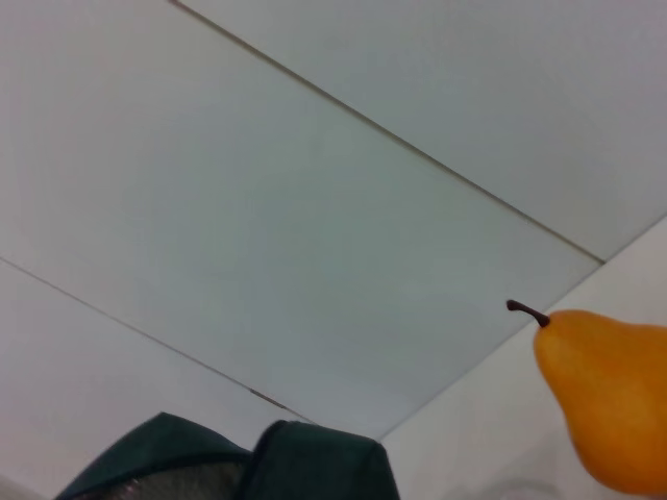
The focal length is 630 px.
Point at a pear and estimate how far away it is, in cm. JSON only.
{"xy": [610, 401], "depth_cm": 25.9}
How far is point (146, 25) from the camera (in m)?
0.425
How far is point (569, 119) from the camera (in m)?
0.395
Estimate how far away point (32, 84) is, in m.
0.486
